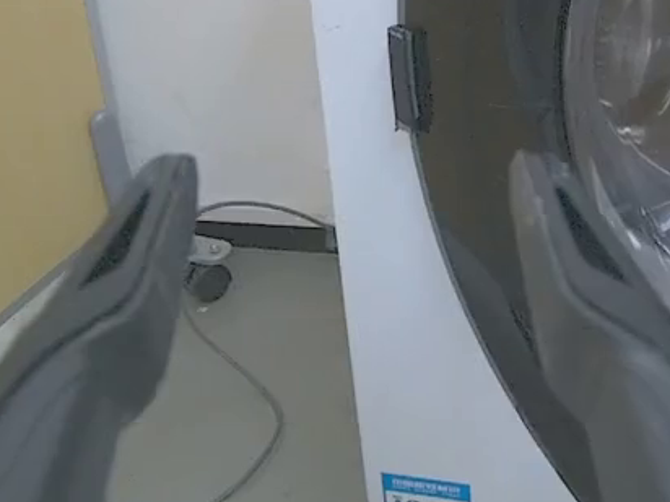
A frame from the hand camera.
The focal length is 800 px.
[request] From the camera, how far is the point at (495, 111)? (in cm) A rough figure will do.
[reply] About 43 centimetres.
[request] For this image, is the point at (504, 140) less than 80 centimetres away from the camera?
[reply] yes
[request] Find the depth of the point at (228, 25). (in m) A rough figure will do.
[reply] Estimated at 1.08 metres.
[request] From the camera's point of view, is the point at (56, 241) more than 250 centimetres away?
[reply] no
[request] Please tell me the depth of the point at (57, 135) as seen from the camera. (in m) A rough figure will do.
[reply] Depth: 1.08 metres.
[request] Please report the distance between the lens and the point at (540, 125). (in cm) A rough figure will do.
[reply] The depth is 44 centimetres.
